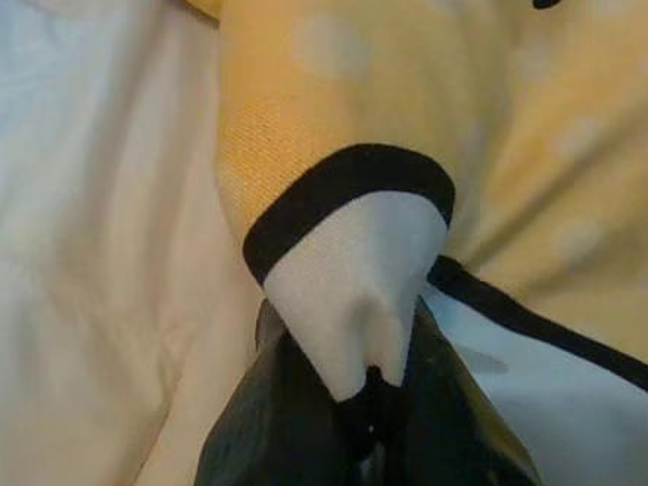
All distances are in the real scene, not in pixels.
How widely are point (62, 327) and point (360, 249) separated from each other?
0.306 ft

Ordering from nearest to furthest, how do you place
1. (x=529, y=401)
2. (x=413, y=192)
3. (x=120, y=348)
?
(x=413, y=192)
(x=529, y=401)
(x=120, y=348)

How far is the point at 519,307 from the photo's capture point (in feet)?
0.34

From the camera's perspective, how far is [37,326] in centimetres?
13.3

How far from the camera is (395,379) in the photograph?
0.07 metres

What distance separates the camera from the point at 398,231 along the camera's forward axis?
6.9 cm

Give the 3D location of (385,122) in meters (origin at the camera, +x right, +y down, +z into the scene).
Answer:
(0.008, -0.015, 0.079)

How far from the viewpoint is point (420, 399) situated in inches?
2.47

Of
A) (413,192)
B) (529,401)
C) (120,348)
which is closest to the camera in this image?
(413,192)

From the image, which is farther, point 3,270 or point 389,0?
point 3,270

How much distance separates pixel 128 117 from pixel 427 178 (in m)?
0.11

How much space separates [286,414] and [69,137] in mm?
126

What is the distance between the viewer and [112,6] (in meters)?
0.18

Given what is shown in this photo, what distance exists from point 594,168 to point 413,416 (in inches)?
2.65

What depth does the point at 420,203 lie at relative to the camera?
0.07 meters

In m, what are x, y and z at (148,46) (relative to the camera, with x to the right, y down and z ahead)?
(-0.051, -0.056, 0.171)

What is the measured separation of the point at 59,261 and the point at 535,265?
0.346 feet

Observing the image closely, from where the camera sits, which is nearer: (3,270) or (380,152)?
(380,152)

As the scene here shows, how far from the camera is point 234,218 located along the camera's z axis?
73 millimetres

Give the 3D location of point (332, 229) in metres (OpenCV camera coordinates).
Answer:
(0.001, -0.001, 0.067)

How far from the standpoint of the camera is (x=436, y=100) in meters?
0.09

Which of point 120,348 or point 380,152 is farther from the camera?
point 120,348

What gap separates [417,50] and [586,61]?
0.135 feet
